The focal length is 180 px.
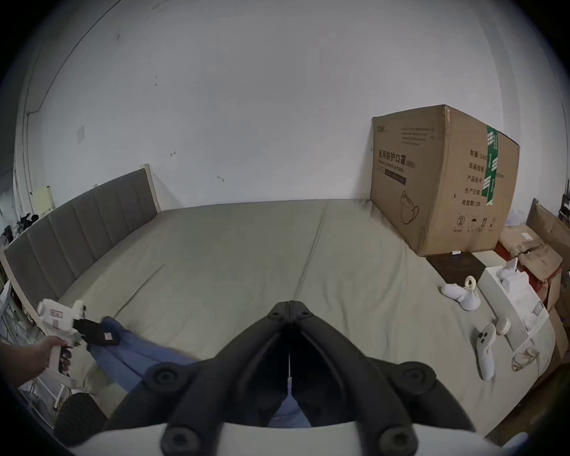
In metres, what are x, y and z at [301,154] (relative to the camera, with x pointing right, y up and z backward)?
(0.093, 0.415, -0.962)

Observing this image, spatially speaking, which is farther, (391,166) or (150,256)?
(391,166)

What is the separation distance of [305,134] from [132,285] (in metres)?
1.059

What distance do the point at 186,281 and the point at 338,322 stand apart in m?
0.441

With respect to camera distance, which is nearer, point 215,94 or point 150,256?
point 150,256

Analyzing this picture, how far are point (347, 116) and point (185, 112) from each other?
38.49 inches

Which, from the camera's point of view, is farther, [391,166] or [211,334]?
[391,166]

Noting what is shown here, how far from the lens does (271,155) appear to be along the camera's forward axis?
977mm

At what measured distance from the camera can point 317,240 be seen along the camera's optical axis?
2.115ft

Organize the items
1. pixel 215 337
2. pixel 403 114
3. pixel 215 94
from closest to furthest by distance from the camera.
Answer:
pixel 215 337 < pixel 403 114 < pixel 215 94

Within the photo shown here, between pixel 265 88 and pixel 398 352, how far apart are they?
3.930 feet

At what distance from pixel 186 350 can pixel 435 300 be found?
0.603 metres

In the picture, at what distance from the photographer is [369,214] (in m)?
0.816

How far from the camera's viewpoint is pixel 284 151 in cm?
96.3

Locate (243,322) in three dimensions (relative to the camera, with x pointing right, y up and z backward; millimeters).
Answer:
(-94, -210, -360)

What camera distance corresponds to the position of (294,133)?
0.908 m

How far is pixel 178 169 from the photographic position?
104.5cm

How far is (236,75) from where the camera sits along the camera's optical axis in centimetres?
75.6

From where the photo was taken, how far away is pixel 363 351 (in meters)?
0.271

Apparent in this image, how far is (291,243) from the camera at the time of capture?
25.13 inches

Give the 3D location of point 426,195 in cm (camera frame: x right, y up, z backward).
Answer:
(46.1, 10.7, -46.3)

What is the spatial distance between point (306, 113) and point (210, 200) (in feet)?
2.654

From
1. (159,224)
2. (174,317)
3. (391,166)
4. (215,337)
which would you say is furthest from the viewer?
(159,224)
